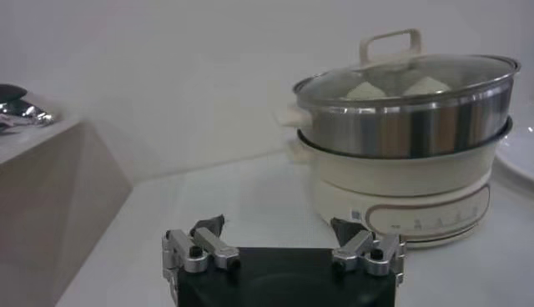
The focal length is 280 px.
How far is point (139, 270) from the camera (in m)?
0.430
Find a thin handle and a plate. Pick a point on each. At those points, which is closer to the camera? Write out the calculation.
Thin handle: at (415, 47), depth ≈ 67.5 cm
Plate: at (516, 148), depth ≈ 54.2 cm
Comparison: 54.2 < 67.5
Answer: plate
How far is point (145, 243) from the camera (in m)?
0.495
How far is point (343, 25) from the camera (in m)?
0.644
